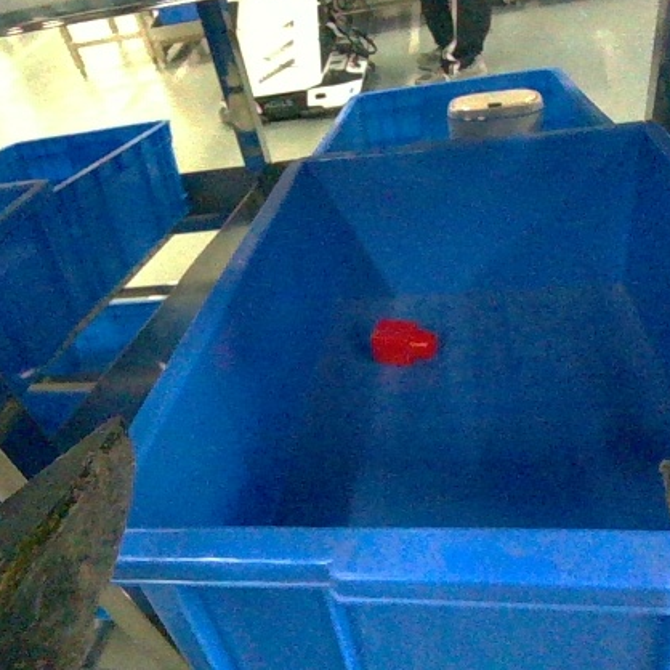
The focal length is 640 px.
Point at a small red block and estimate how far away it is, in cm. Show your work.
Pixel: (404, 342)
Opposite edges: (369, 342), (439, 342)
Size in the image = 439 - 369 = 70 px
Real size ≈ 6.8 cm
Depth = focal length * real size / size in the image = 640 * 6.8 / 70 = 62.2 cm
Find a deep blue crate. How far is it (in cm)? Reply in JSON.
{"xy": [459, 558], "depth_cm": 22.8}
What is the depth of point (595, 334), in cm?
61.5
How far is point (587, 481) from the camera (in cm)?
47.7
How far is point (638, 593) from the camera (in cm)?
21.1
